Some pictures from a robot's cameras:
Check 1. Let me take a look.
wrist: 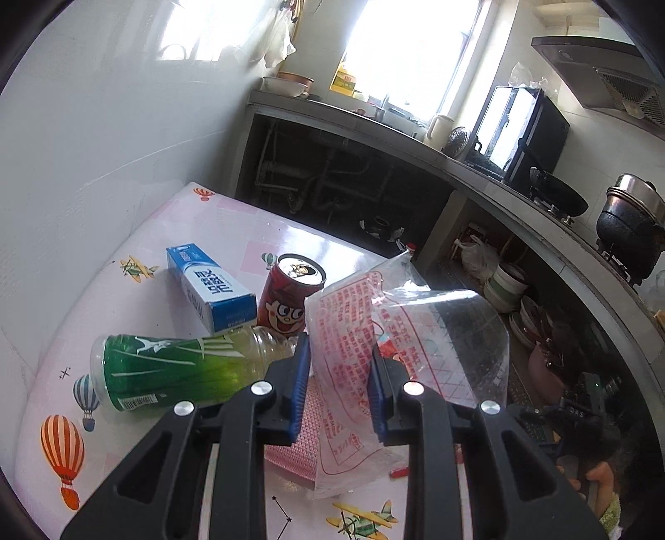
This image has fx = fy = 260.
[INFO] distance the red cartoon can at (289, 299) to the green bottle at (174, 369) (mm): 137
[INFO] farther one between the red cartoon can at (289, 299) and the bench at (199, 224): bench
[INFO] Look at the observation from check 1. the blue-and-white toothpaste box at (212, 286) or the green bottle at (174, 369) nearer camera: green bottle
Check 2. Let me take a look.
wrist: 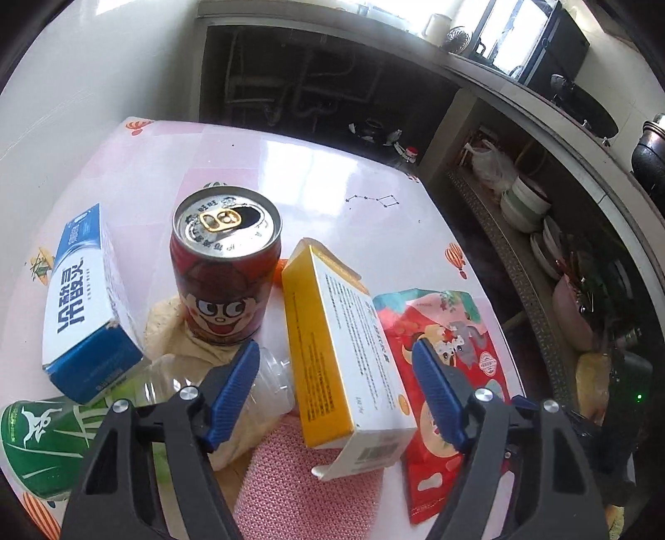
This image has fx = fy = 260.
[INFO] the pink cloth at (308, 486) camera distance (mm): 111
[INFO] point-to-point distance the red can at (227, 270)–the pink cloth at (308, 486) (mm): 128
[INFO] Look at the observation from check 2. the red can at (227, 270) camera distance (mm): 116
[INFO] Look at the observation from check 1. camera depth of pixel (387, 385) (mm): 84
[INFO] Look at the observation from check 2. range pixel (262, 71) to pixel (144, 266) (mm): 1311
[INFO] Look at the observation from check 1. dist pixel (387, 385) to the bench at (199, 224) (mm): 474
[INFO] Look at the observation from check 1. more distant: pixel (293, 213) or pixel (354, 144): pixel (293, 213)
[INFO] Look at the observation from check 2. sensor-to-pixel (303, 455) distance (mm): 122
